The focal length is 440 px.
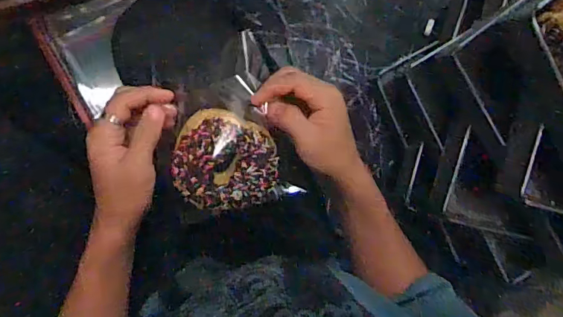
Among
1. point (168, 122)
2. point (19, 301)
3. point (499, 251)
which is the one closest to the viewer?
point (168, 122)

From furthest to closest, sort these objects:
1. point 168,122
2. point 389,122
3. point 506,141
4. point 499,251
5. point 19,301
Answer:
point 389,122 > point 499,251 > point 506,141 > point 19,301 > point 168,122

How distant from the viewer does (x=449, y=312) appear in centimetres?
44.8

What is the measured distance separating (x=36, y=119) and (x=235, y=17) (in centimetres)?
46.9

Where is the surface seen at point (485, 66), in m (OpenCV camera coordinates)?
(0.275, -0.124, 0.598)

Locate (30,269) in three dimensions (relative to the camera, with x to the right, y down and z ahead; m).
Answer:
(-0.236, 0.105, 0.417)

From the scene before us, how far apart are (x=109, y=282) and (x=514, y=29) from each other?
1.747 ft

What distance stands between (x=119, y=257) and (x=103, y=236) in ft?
0.08

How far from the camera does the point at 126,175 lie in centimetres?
35.6

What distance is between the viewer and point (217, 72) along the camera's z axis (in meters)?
0.82

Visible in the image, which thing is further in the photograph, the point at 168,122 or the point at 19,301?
the point at 19,301

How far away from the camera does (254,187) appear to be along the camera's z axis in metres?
0.41

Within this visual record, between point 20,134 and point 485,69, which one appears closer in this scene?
point 20,134

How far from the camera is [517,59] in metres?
0.54

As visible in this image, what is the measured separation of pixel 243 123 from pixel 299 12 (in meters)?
0.51

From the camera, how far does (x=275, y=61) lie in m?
0.84

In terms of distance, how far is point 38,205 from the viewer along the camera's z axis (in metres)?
0.42

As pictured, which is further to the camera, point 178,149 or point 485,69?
point 485,69

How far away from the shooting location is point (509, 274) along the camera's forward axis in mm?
749

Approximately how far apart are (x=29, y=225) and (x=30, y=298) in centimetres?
6.9

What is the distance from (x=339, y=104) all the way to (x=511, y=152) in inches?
12.61

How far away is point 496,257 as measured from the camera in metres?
0.75

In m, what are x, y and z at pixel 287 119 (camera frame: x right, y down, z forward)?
(0.005, -0.033, 0.372)
